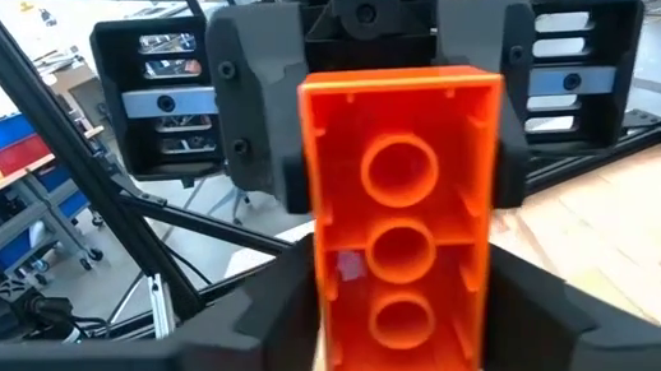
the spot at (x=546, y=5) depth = 136 millimetres
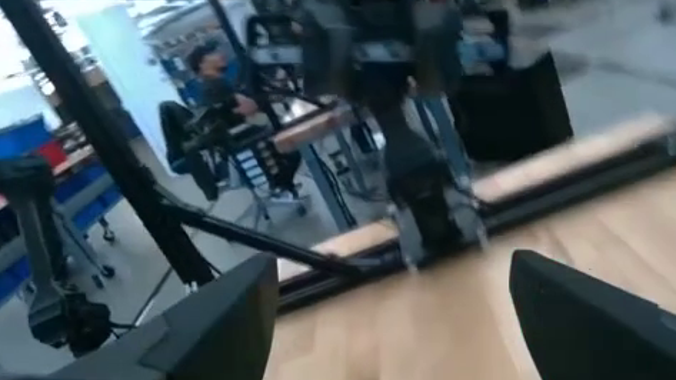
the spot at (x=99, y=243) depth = 3997 millimetres
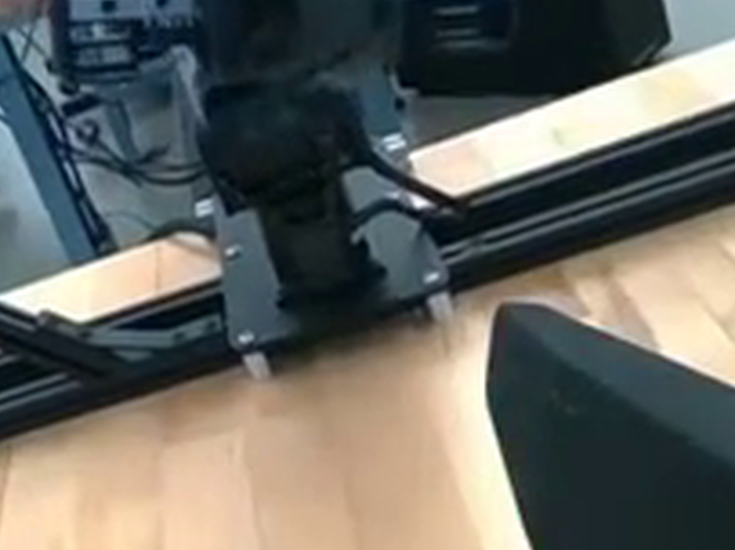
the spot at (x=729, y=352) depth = 589 millimetres
